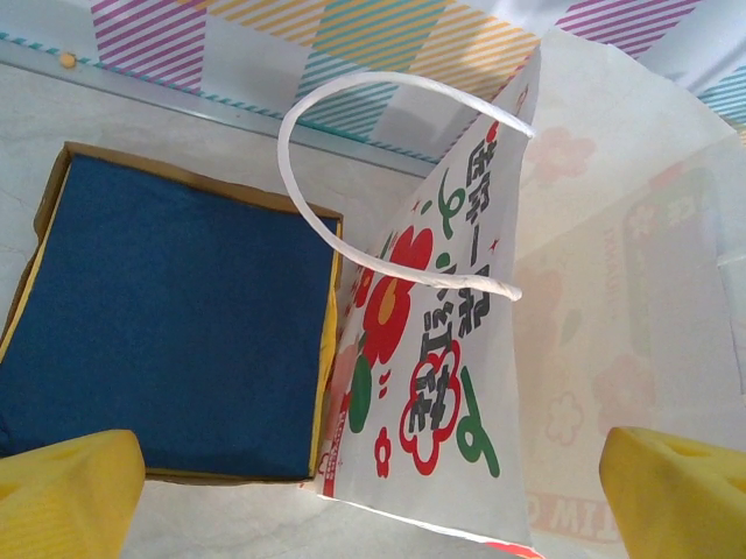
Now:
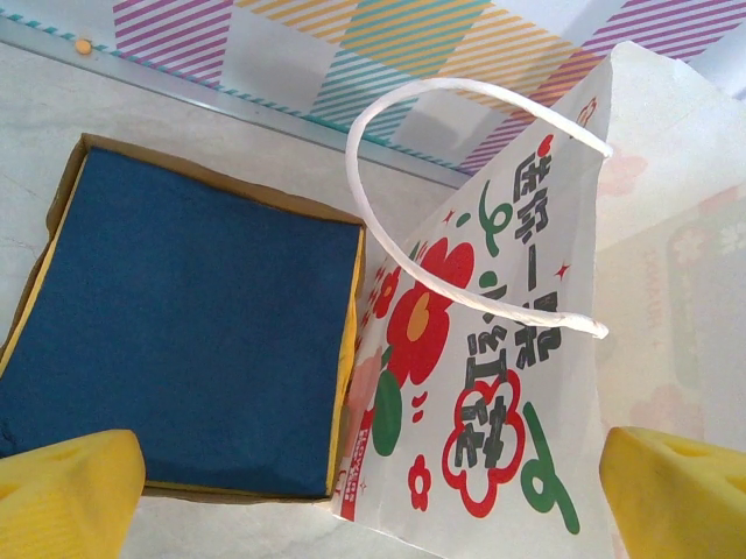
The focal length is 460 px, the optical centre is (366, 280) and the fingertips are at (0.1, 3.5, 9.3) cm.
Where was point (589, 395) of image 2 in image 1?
[507, 351]
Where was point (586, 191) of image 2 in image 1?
[515, 170]
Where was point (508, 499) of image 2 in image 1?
[447, 454]
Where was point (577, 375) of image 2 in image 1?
[499, 335]
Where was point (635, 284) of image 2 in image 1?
[596, 261]
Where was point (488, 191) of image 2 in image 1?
[447, 178]
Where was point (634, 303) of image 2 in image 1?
[595, 279]
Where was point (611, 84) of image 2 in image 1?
[539, 70]
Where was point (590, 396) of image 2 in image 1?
[508, 352]
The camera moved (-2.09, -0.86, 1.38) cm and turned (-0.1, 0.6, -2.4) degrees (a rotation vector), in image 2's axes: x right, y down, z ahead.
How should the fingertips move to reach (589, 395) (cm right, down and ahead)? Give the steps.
Same point in image 1: (507, 351)
Lens distortion: small
Corrected for the turn = (507, 351) rotated by (0.1, -0.6, 2.4) degrees = (499, 356)
Shift in x = 499 - 589 = -90 px
Pixels from centre = 499 - 366 = 133 px
Depth = (focal length × move right - pixels from centre × move ahead) / shift = (460 × (-2.09) - 133 × 1.38) / (-90) = (-961.4 - 183.54) / (-90) = -1144.94 / (-90) = 12.7 cm
Right of the camera = (x - centre x) × depth / focal length = (589 - 366) × 12.7 / 460 = 6.2 cm
Down from the camera = (y - centre y) × depth / focal length = (395 - 280) × 12.7 / 460 = 3.2 cm
From the fingertips = (right, down, depth) - fingertips = (6.2, 3.2, 12.7) - (0.1, 3.5, 9.3) = (6.1, -0.3, 3.4) cm
If I closed now, would that point be between the fingertips? no
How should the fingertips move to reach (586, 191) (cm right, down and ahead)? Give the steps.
Same point in image 1: (515, 170)
Lens distortion: small
Corrected for the turn = (515, 170) rotated by (0.1, -0.6, 2.4) degrees = (514, 176)
Shift in x = 514 - 586 = -72 px
Pixels from centre = 514 - 366 = 148 px
Depth = (focal length × move right - pixels from centre × move ahead) / shift = (460 × (-2.09) - 148 × 1.38) / (-72) = (-961.4 - 204.24) / (-72) = -1165.64 / (-72) = 16.2 cm
Right of the camera = (x - centre x) × depth / focal length = (586 - 366) × 16.2 / 460 = 7.7 cm
Down from the camera = (y - centre y) × depth / focal length = (191 - 280) × 16.2 / 460 = -3.1 cm
From the fingertips = (right, down, depth) - fingertips = (7.7, -3.1, 16.2) - (0.1, 3.5, 9.3) = (7.6, -6.6, 6.9) cm
If I closed now, would that point be between the fingertips? no
